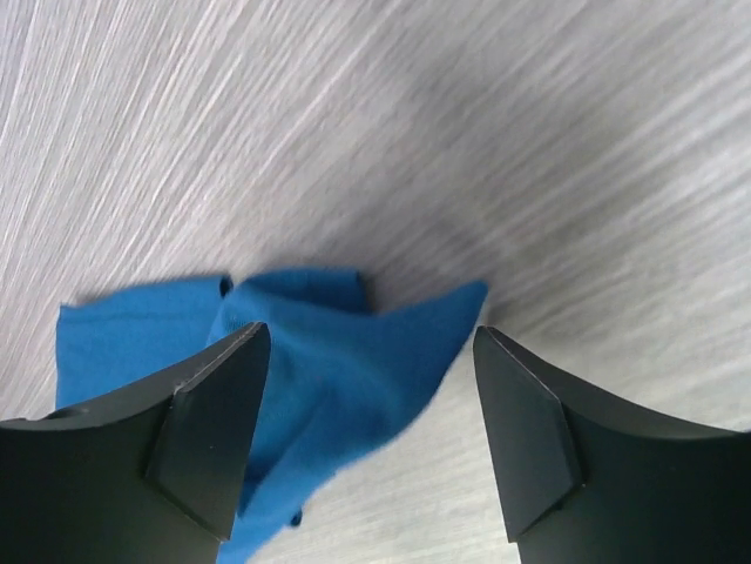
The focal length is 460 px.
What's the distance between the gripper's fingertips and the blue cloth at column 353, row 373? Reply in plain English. The gap between the jaw tips and the blue cloth at column 353, row 373 is about 1.3 centimeters.
